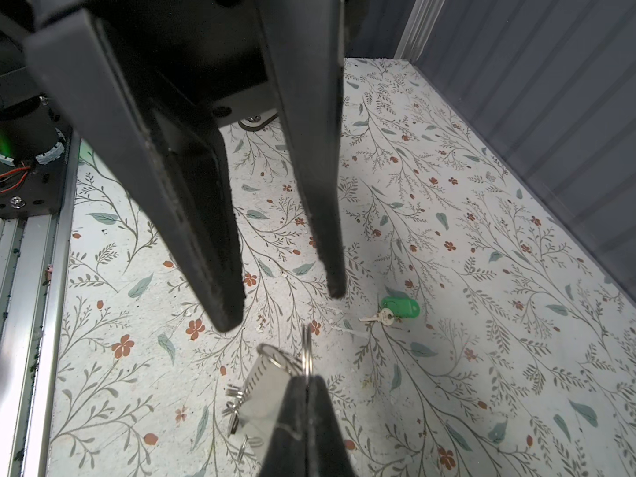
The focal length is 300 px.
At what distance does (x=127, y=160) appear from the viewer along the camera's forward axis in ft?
0.226

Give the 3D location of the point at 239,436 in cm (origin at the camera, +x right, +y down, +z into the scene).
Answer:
(-6.8, 15.8, 26.0)

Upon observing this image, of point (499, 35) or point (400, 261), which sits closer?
point (400, 261)

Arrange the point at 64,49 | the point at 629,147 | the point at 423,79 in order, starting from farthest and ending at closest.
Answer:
the point at 423,79
the point at 629,147
the point at 64,49

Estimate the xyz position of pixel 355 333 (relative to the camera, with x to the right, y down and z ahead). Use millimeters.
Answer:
(40, 97, 334)

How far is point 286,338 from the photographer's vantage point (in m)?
0.314

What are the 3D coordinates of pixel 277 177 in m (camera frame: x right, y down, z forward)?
(-0.061, -0.085, 0.435)

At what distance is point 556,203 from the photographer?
1.834 feet

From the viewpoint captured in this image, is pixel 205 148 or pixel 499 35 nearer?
pixel 205 148

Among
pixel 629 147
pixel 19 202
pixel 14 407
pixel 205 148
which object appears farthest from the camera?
pixel 629 147

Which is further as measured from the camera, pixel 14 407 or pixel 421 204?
pixel 421 204

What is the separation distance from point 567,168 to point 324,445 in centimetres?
65.9

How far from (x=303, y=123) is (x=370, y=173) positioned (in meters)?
0.436

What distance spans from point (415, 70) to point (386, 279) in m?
0.600

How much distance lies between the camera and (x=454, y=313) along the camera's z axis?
0.378 metres

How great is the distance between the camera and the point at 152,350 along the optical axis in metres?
0.279

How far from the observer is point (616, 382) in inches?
14.81

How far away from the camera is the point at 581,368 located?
376 millimetres

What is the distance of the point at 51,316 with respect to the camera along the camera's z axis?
27.6 cm

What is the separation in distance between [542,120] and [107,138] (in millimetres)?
698

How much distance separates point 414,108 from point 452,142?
0.366 ft

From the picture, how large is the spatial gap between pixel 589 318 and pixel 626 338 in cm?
4.9

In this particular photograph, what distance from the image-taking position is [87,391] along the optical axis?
25.2cm
